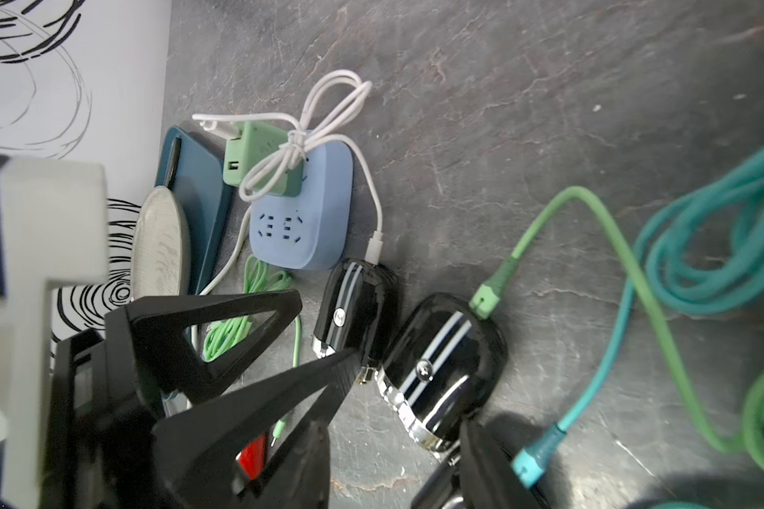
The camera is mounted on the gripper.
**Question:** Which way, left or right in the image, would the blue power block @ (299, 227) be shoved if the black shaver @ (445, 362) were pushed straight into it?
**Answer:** Left

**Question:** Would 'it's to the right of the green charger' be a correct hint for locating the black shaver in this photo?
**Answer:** Yes

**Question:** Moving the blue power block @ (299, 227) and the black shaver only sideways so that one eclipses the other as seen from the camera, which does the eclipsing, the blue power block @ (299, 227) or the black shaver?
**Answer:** The black shaver

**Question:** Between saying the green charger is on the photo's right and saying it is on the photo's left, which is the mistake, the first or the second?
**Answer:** The first

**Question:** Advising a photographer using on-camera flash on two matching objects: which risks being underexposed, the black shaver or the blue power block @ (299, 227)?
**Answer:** The blue power block

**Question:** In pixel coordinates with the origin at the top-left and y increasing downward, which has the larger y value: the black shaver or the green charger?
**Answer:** The black shaver

